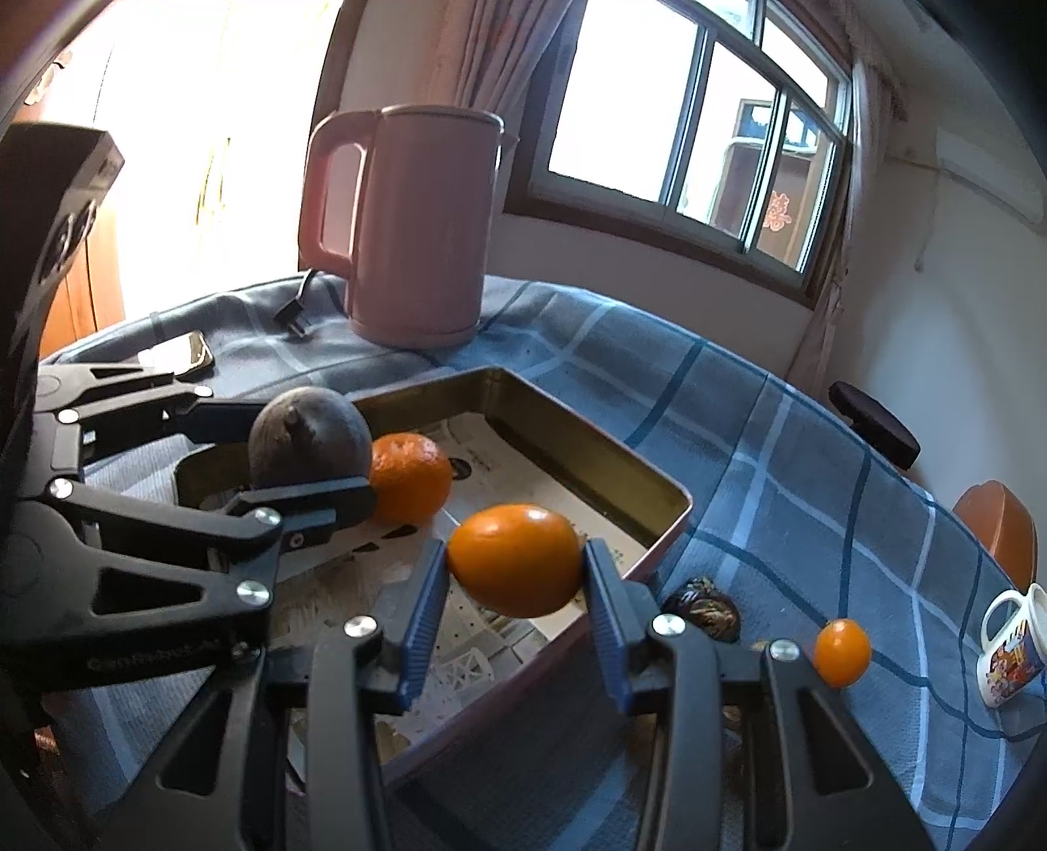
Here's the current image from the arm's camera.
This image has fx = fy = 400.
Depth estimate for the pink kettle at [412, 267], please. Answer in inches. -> Its depth is about 12.5 in.
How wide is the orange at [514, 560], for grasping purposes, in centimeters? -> About 3.8 cm across.
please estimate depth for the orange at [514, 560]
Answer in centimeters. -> The camera is 10.3 cm from the orange at [514, 560].
